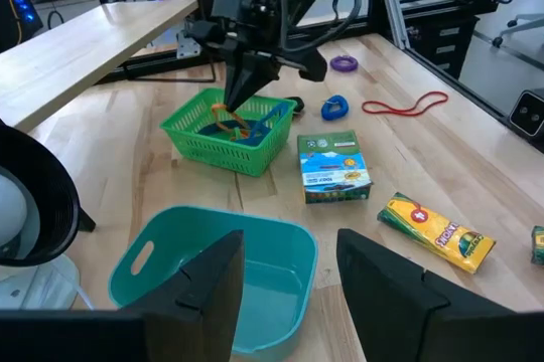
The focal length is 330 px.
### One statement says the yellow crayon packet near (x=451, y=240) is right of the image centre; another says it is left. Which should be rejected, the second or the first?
the second

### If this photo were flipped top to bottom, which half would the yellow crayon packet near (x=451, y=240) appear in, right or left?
right

